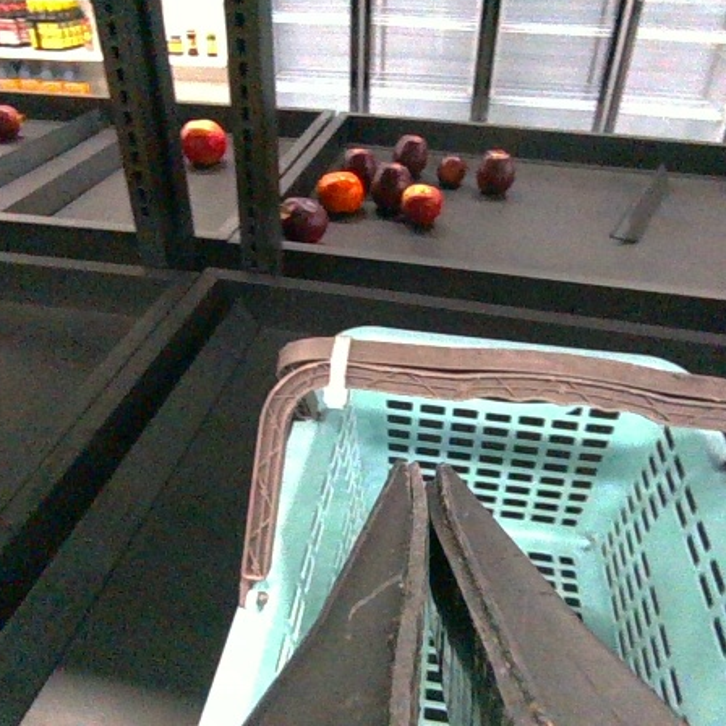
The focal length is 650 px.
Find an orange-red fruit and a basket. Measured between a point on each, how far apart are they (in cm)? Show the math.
Orange-red fruit: pixel (422, 200), depth ≈ 112.5 cm
Basket: pixel (663, 546), depth ≈ 44.9 cm
Offset in the image plane ≈ 40.6 cm
Depth offset = 112.5 - 44.9 = 67.6 cm
Straight-line distance = √(offset in the image plane² + depth offset²) = √(40.6² + 67.6²) = 78.9 cm
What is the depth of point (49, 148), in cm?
150.9
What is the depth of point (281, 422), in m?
0.317
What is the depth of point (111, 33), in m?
0.730
